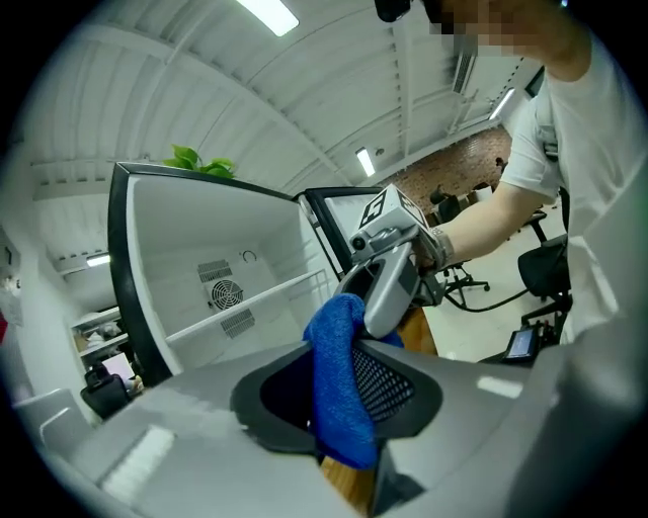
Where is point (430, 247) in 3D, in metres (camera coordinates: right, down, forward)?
(0.116, -0.018, 0.156)

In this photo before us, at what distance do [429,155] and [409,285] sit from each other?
4.834m

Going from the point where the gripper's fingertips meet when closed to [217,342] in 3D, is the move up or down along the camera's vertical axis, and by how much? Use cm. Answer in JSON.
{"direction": "down", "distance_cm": 12.7}

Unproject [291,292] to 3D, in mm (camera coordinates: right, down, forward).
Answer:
(-122, 97, 478)

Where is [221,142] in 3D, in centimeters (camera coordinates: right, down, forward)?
(-132.5, -149.0, 135.5)

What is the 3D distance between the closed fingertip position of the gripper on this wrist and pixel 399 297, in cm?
5.4

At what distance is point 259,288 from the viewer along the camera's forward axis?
0.440 metres

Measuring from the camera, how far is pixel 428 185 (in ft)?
10.641

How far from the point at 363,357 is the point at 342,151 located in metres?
3.370

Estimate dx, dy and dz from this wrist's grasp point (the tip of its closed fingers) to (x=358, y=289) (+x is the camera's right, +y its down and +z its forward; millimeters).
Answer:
(27, -21, 68)

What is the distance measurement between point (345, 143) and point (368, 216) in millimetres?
3077

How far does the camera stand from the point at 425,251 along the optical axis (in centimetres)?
16.1

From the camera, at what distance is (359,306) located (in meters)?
0.107

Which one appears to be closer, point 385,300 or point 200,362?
point 385,300

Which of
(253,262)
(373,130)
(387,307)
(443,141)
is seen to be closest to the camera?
(387,307)

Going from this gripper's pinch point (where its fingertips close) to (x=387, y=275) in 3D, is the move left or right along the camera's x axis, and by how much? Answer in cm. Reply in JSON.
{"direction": "right", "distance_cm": 4.0}

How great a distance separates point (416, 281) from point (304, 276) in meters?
0.234

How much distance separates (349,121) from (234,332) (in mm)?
2957

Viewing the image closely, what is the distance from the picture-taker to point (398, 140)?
2.732 m

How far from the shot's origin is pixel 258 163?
203.3 cm

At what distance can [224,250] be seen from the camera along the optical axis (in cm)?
38.6

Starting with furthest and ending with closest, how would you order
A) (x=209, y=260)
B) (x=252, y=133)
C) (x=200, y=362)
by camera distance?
(x=252, y=133)
(x=209, y=260)
(x=200, y=362)

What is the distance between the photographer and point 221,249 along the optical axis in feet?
1.241

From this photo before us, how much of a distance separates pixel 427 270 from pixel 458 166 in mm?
4850

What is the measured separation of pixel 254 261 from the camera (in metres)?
0.463

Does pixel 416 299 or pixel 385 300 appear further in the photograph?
pixel 416 299

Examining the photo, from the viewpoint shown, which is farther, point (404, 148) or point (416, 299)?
point (404, 148)
